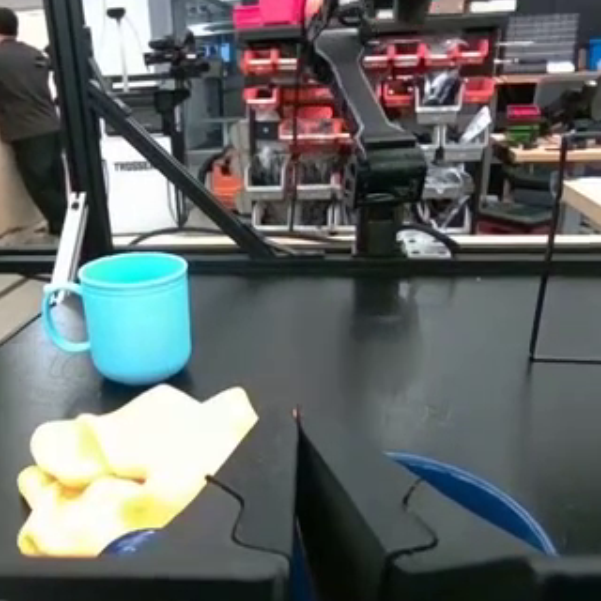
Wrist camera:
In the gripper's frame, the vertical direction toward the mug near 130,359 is down.
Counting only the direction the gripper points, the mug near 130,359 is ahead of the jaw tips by 35.2 centimeters.
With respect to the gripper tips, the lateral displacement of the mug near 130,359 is 9.4 centimeters left.
